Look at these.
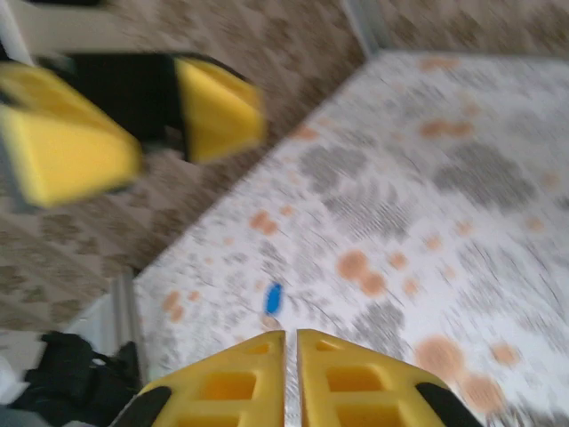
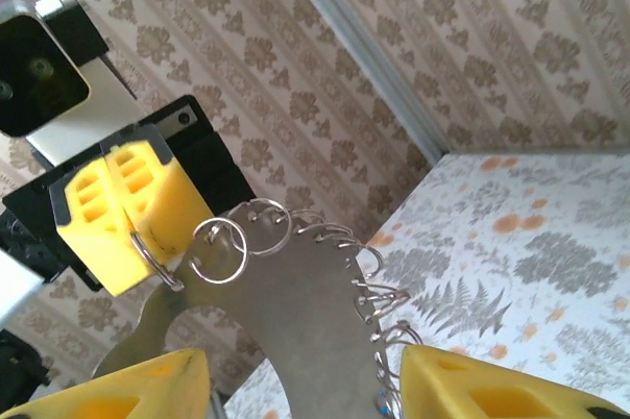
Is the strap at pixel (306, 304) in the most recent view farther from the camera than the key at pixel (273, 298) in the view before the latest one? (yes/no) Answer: no
